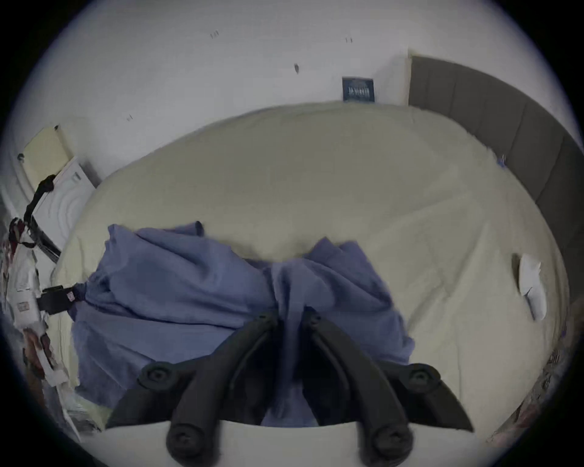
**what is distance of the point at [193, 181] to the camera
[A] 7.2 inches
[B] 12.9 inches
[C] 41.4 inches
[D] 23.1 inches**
[B]

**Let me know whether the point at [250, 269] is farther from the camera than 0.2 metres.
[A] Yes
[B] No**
[B]

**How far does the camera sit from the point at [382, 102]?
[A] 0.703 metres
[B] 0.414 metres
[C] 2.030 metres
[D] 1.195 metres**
[A]

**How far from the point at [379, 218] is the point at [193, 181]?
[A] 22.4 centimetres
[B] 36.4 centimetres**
[B]

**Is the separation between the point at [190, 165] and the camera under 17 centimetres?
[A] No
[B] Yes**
[A]

